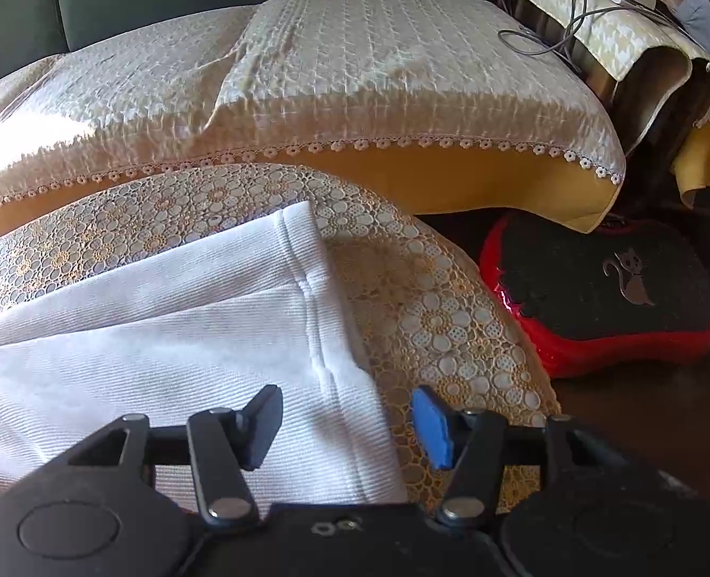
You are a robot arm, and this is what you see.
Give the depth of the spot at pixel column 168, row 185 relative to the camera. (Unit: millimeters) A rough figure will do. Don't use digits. three hundred twelve millimetres
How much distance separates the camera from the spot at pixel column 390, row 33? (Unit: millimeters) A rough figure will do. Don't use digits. six hundred two millimetres
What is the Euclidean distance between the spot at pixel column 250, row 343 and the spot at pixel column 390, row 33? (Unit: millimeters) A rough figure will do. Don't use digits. six hundred thirty-six millimetres
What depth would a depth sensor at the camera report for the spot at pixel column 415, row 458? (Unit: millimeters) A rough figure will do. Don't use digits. one hundred ninety-five millimetres
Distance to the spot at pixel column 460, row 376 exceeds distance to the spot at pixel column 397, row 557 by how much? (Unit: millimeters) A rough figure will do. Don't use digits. one hundred seventy-five millimetres
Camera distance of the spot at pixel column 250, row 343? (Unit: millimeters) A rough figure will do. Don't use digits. two hundred twelve millimetres
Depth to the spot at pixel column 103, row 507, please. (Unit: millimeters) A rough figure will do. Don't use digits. forty-seven millimetres
